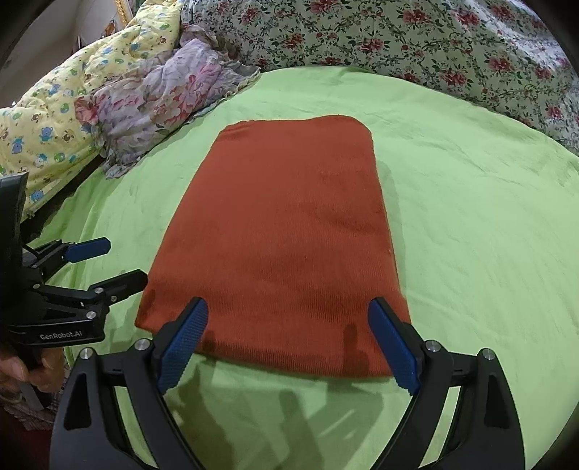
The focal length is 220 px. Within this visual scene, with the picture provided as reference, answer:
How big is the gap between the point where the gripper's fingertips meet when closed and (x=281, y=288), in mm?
28

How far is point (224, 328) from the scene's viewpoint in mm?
152

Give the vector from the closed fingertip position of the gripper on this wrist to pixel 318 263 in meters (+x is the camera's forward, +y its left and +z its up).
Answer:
(0.030, -0.021, 0.018)

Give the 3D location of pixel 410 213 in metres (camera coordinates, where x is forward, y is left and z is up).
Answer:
(0.210, -0.131, 0.025)

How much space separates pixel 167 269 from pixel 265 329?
106 millimetres

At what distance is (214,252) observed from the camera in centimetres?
18.5

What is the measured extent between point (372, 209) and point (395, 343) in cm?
11.6

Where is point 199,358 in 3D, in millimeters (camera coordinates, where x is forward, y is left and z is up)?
(167, 79, -110)

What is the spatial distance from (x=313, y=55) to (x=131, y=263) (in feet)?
1.738

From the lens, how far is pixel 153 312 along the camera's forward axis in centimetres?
16.3

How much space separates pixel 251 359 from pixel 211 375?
0.055m

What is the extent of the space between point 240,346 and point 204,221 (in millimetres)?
123

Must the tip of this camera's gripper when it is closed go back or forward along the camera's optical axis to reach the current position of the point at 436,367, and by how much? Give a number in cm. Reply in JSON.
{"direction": "back", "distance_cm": 7.4}

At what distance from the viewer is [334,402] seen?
0.134 meters

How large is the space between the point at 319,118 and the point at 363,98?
0.161 metres

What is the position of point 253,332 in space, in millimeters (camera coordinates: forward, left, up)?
(147, 24, -68)

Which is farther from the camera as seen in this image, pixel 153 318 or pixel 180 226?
pixel 180 226

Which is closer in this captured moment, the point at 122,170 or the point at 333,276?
the point at 333,276

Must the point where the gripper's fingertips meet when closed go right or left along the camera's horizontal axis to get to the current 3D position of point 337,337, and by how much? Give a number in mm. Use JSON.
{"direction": "right", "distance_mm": 32}

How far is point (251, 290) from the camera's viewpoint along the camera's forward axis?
0.529 feet

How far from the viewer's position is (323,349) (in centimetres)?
13.3

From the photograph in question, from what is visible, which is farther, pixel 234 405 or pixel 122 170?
pixel 122 170

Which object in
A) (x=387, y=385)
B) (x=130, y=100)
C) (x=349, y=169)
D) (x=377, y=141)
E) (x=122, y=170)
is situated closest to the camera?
(x=387, y=385)

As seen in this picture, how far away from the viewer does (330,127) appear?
0.777 ft

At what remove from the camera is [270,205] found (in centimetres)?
19.8

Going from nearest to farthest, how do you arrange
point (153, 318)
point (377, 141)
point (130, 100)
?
1. point (153, 318)
2. point (377, 141)
3. point (130, 100)

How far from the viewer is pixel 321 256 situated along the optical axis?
0.160m
